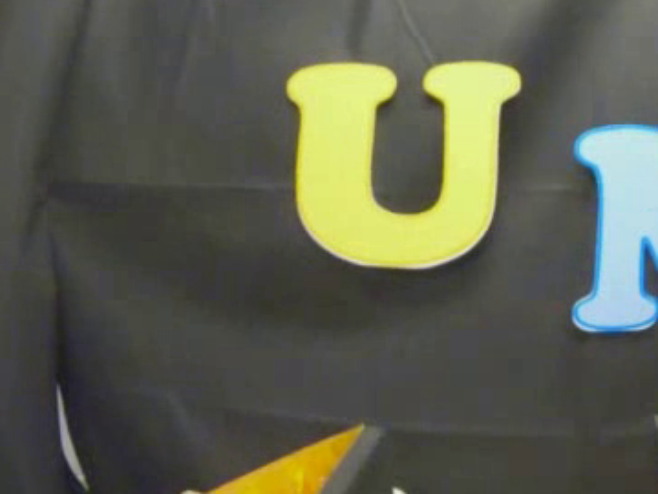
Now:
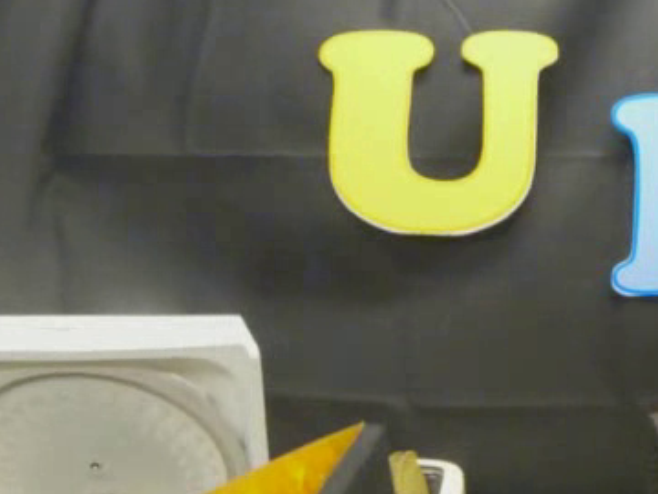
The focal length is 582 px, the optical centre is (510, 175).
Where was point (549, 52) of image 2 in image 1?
[511, 83]
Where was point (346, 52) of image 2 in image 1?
[311, 85]
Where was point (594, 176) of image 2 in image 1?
[560, 209]
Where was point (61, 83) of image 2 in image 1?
[54, 114]
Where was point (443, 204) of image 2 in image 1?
[405, 237]
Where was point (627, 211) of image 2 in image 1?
[591, 246]
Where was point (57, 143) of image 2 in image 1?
[50, 172]
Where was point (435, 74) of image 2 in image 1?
[398, 107]
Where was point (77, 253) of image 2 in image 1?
[73, 276]
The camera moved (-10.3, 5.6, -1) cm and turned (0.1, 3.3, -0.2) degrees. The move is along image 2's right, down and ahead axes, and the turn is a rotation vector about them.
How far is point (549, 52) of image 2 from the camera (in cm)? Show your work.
Same point in image 1: (511, 83)
Lens distortion: too large to triangulate
Depth ≈ 87.6 cm
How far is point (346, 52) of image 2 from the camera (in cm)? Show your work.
Same point in image 1: (311, 85)
Lens distortion: too large to triangulate
Depth ≈ 88.3 cm
